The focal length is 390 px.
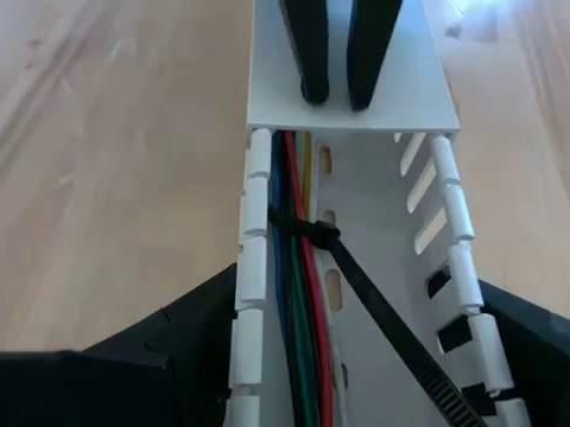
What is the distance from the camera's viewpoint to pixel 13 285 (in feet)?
0.371

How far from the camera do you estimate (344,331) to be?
0.110 meters

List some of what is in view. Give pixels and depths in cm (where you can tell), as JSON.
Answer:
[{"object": "cables", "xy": [298, 310]}, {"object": "white plastic channel", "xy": [386, 178], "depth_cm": 13.3}, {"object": "black zip tie", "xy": [386, 310]}]

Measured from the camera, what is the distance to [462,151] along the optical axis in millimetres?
147

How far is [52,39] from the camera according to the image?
16.4 cm

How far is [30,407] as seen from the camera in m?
0.036

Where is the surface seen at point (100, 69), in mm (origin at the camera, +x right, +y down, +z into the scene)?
(-75, -59, 158)

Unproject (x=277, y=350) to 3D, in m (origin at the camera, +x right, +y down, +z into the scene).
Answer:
(-0.002, 0.036, 0.101)

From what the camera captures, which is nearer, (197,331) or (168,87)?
(197,331)

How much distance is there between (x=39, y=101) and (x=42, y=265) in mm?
69

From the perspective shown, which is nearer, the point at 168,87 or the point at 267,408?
the point at 267,408

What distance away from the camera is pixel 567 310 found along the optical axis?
0.389 feet

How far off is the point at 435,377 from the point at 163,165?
0.107 metres

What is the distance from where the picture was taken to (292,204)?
0.365ft

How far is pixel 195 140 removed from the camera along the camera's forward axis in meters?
0.142

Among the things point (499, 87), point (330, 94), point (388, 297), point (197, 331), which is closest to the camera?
point (197, 331)

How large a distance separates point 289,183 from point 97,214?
0.064m

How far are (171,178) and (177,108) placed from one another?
3.3 centimetres
